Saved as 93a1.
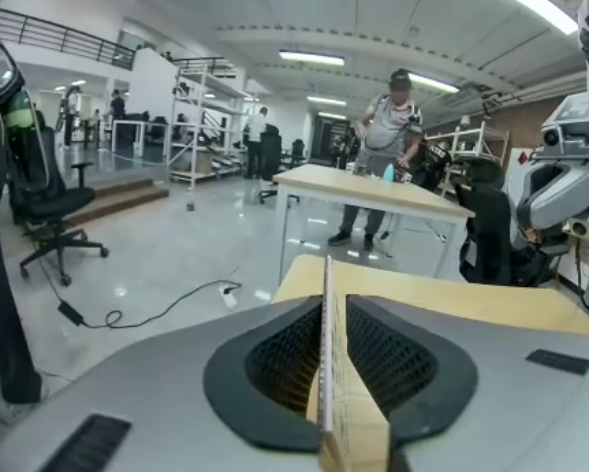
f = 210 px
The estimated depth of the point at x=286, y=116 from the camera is 501 centimetres.
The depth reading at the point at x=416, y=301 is 27 centimetres.
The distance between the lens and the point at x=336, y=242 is 204 centimetres.
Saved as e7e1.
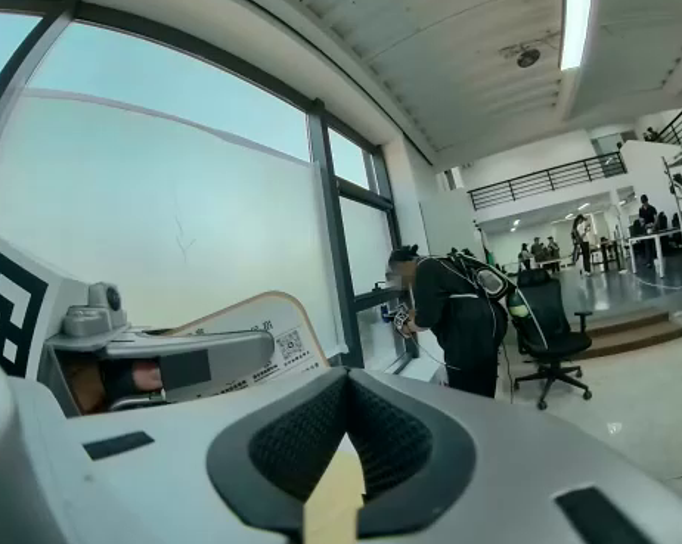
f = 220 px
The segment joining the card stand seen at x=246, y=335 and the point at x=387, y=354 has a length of 189 centimetres.
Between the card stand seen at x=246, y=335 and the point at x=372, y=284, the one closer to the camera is the card stand seen at x=246, y=335.
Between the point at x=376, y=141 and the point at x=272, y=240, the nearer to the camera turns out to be the point at x=272, y=240.
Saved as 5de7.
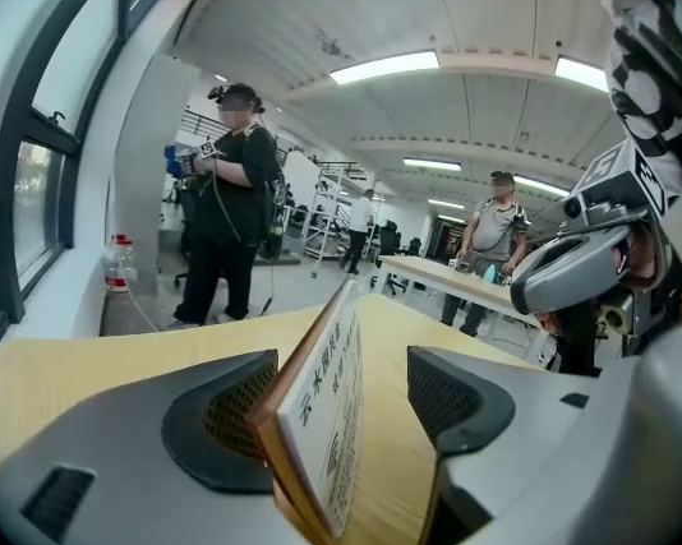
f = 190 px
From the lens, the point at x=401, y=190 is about 529 centimetres away.
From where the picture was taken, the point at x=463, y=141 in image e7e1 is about 253 centimetres away.
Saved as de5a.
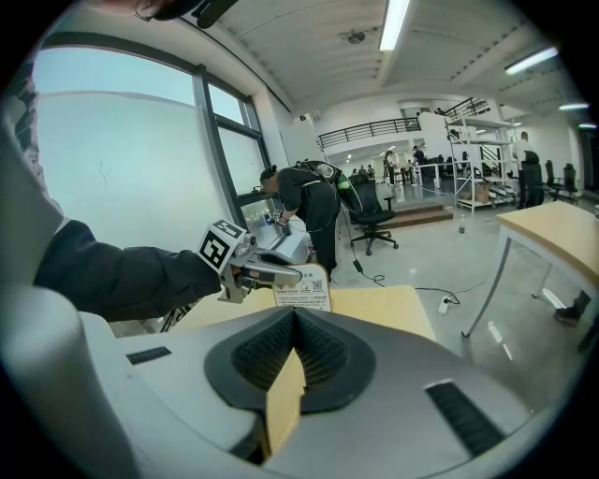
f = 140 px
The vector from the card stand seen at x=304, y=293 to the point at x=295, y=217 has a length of 172 centimetres.
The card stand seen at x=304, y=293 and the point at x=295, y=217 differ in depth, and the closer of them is the card stand seen at x=304, y=293.
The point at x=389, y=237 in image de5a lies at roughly 186 centimetres from the camera.
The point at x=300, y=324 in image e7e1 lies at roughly 16 centimetres from the camera.
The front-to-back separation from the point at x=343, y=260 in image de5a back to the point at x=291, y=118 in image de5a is 68 centimetres.
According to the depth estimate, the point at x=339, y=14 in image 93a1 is 178 centimetres from the camera.
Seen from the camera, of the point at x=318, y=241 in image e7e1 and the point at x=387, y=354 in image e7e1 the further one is the point at x=387, y=354 in image e7e1.
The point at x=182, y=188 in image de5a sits 78 centimetres from the camera.
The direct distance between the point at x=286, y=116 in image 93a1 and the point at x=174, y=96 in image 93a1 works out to 302 centimetres.
